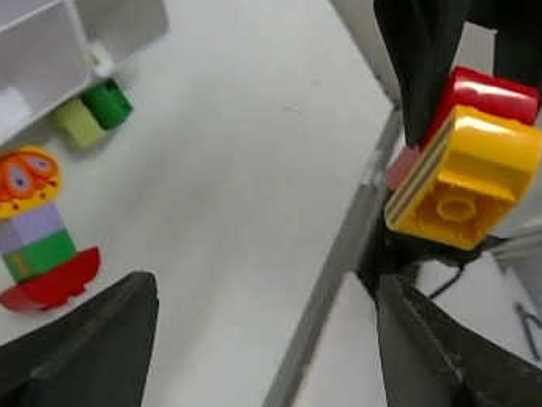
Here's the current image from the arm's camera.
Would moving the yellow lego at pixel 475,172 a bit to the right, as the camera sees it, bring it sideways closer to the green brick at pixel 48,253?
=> No
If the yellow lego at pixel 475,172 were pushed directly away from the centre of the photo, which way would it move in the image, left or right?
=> Right
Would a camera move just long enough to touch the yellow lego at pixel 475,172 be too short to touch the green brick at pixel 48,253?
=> Yes
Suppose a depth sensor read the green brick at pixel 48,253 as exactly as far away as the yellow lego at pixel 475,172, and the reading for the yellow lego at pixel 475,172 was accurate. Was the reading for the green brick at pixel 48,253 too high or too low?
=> Too low
